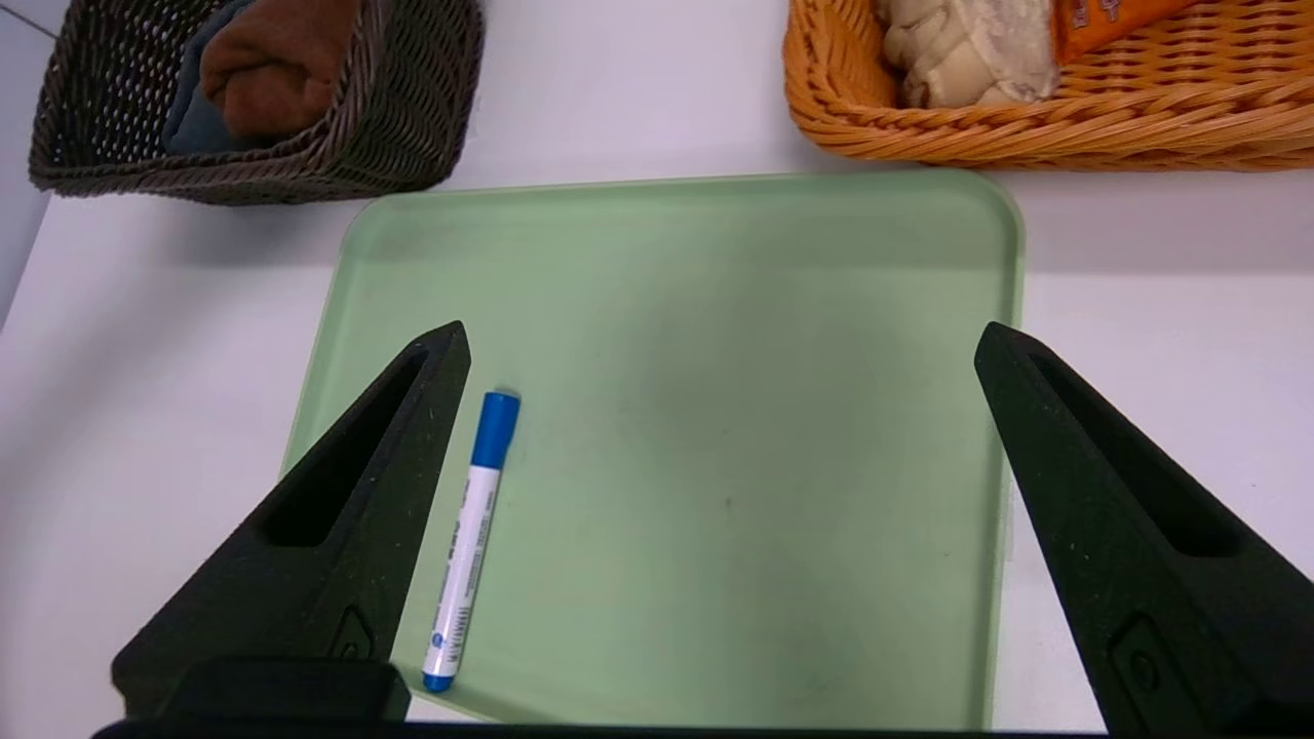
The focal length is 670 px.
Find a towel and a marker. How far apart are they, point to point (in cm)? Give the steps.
Towel: pixel (271, 60), depth ≈ 33.8 cm
Marker: pixel (499, 412), depth ≈ 34.1 cm
Offset across the image ≈ 21.4 cm
Depth offset = 34.1 − 33.8 = 0.3 cm
Straight-line distance = √(offset across the image² + depth offset²) = √(21.4² + 0.3²) = 21.4 cm
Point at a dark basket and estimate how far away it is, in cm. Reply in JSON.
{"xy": [381, 147], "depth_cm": 35.5}
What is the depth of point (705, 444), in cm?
31.0
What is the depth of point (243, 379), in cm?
44.2
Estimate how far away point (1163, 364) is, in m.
0.255
